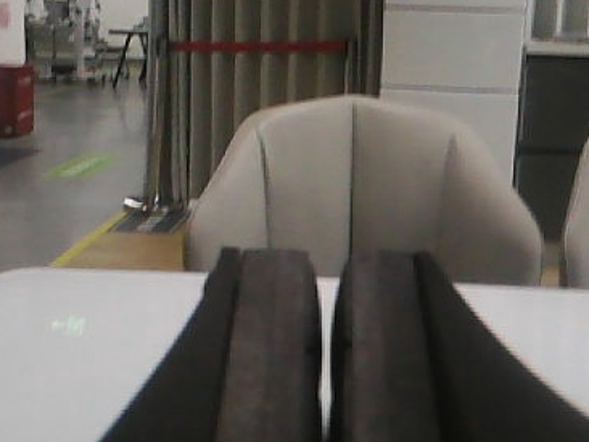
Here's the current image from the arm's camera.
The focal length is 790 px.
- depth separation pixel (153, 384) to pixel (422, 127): 1078mm.
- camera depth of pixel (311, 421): 82mm.
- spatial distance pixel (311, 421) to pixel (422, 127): 1109mm.
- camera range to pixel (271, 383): 87mm.
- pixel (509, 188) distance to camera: 1101mm.
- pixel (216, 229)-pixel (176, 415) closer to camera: Pixel (176, 415).
